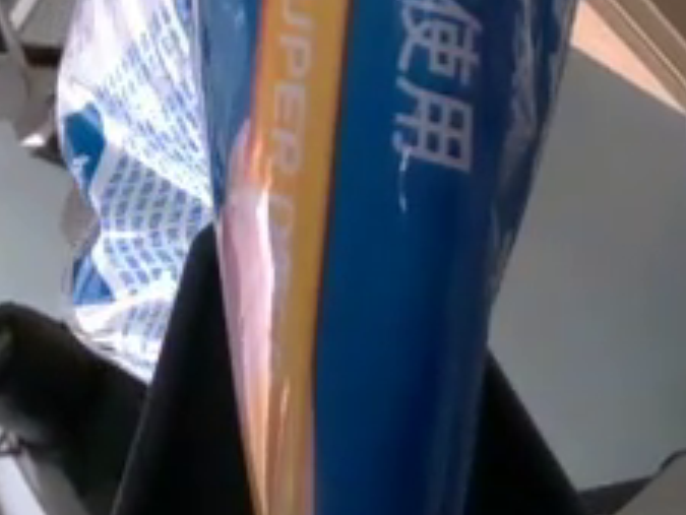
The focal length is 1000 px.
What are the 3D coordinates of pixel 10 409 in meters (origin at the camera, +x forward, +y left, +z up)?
(0.577, 0.203, -0.093)

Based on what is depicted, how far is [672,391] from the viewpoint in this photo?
125.0 cm

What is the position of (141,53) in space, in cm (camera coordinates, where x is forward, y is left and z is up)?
(12.3, 2.6, 2.6)

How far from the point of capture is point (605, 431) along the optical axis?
1.284 m

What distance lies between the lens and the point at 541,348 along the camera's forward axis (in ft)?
4.528

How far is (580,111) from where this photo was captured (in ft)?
4.756

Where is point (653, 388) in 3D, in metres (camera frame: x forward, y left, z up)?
(1.264, -0.376, -0.163)

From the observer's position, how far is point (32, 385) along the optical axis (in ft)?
1.903

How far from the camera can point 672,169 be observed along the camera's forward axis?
1.342 m

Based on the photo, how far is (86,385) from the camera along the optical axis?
0.602 m

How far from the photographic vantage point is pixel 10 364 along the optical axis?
573mm

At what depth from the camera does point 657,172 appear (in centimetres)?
135.3
